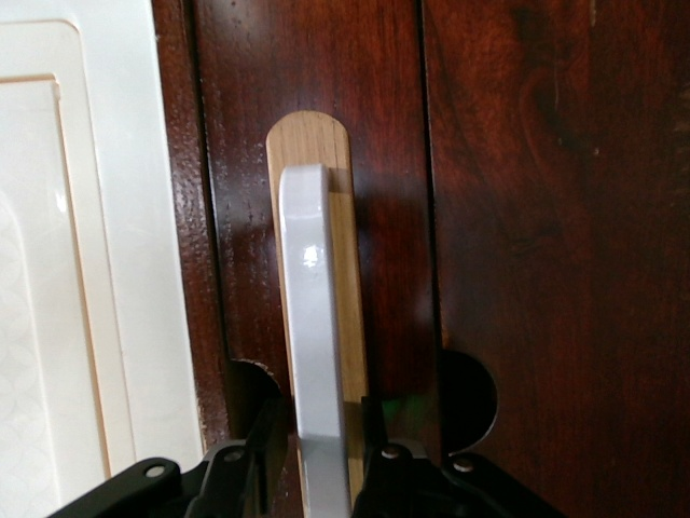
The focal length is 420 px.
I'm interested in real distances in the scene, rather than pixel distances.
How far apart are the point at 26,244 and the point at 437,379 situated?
0.166 meters

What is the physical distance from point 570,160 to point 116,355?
0.184m

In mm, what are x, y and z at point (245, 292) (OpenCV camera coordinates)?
(-38, 11, 156)

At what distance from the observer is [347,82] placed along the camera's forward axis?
0.143 meters

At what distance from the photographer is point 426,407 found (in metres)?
0.156

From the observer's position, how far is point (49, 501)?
177 millimetres

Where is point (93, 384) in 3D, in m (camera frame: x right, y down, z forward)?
(-0.103, 0.048, 0.168)

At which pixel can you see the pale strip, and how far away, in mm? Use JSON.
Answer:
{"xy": [312, 139], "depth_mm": 143}

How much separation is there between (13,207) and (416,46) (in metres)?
0.162

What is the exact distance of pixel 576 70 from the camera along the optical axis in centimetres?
13.7

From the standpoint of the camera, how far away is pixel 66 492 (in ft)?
0.575

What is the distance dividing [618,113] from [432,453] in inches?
5.36

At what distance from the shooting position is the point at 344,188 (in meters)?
0.143

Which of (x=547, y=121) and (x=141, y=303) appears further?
(x=141, y=303)

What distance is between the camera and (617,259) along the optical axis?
0.144m

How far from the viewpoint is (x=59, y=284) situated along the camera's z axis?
0.163m
